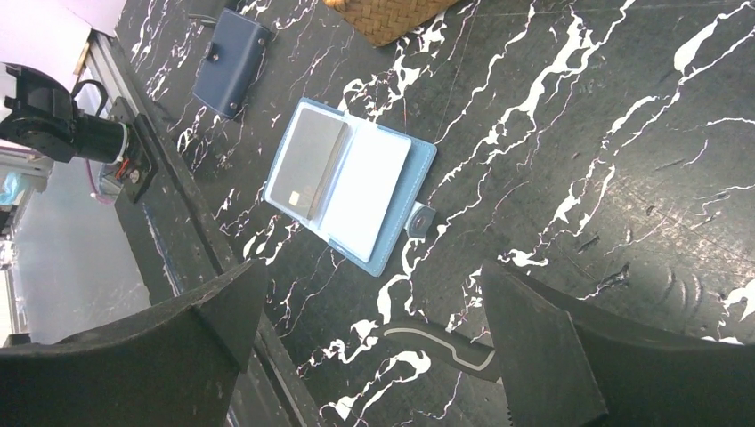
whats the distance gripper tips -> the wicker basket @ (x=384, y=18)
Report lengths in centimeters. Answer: The wicker basket is located 21 cm from the end effector's fingertips.
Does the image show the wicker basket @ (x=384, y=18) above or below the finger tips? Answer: The wicker basket @ (x=384, y=18) appears above the finger tips in the image.
